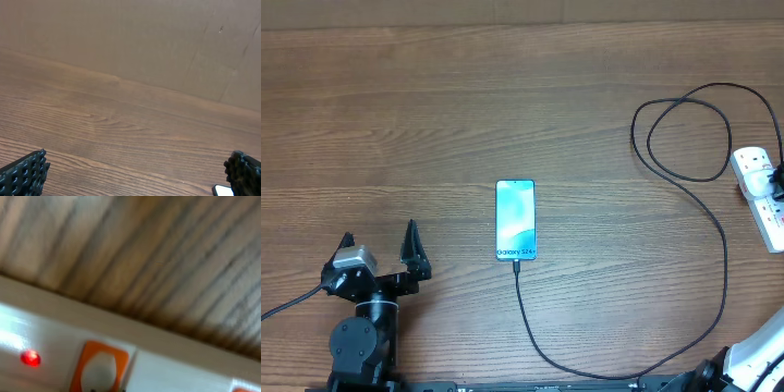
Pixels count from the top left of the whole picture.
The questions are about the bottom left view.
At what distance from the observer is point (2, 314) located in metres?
0.088

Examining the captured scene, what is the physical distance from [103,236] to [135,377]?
4.9cm

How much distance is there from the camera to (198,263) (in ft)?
0.328

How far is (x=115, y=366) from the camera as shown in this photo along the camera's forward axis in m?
0.094

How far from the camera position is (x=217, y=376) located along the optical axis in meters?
0.097

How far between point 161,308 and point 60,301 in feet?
0.125

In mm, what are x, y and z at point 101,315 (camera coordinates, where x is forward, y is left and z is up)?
(102, 11, -8)

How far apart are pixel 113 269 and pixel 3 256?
0.133 feet

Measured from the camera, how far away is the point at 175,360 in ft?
0.314

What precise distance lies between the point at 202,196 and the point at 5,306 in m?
0.071

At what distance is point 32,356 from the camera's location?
9.0 cm

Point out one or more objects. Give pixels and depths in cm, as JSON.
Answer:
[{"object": "red indicator light", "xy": [29, 358], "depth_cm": 9.0}]

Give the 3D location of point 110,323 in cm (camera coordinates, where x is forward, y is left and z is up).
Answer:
(10.0, 0.7, -1.0)

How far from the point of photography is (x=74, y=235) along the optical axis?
97 millimetres

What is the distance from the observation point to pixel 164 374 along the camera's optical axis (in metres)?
0.095
